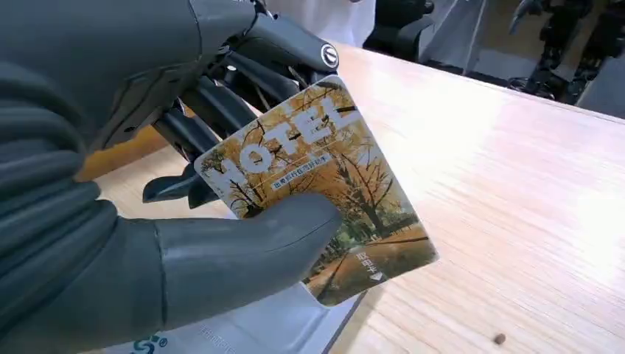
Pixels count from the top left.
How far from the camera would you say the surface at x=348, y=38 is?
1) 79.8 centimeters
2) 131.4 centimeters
1
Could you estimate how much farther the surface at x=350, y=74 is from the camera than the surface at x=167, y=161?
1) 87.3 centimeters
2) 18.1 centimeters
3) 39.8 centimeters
2
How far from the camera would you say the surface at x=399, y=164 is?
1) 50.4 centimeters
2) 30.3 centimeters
2
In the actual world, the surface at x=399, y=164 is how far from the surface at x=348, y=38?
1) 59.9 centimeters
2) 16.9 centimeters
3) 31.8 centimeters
1
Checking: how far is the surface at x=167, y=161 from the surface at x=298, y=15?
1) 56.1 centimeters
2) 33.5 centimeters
1
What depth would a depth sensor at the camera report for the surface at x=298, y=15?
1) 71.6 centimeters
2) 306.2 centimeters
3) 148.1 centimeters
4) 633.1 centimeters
1
